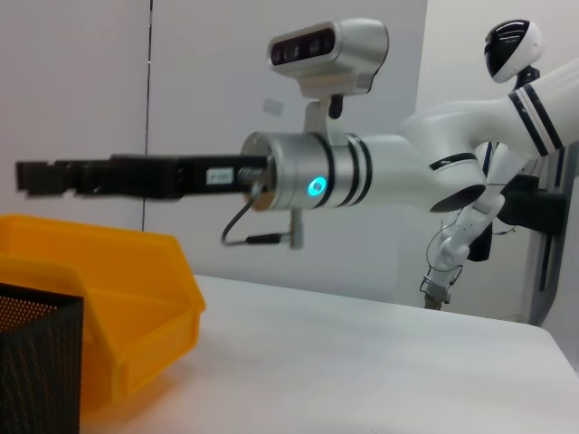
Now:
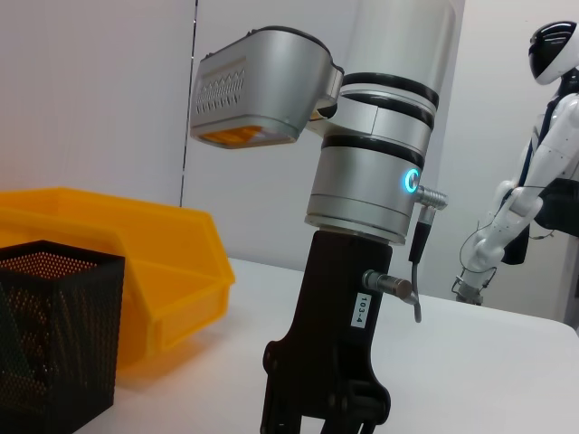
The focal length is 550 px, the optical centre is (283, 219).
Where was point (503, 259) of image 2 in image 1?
[468, 257]
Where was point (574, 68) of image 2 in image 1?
[529, 65]
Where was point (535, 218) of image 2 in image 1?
[497, 215]
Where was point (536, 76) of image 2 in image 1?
[493, 74]
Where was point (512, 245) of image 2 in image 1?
[476, 242]
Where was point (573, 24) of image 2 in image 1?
[526, 23]
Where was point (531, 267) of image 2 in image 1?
[496, 262]
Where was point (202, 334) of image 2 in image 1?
[172, 366]
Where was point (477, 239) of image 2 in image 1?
[442, 237]
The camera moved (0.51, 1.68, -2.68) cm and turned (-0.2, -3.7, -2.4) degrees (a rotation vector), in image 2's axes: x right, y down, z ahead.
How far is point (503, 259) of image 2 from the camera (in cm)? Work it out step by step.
In image 1: (468, 257)
Lens distortion: small
Corrected for the turn = (468, 257) rotated by (0.2, 3.7, 2.4) degrees = (507, 265)
Parallax in y = 265 - 259 = 6 px, too small to triangulate
Depth ≈ 201.1 cm
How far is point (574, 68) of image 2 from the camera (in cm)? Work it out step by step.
In image 1: (529, 65)
Lens distortion: small
Corrected for the turn = (529, 65) rotated by (0.2, 3.7, 2.4) degrees = (580, 69)
Parallax in x = 580 - 574 = 6 px, too small to triangulate
Depth ≈ 184.7 cm
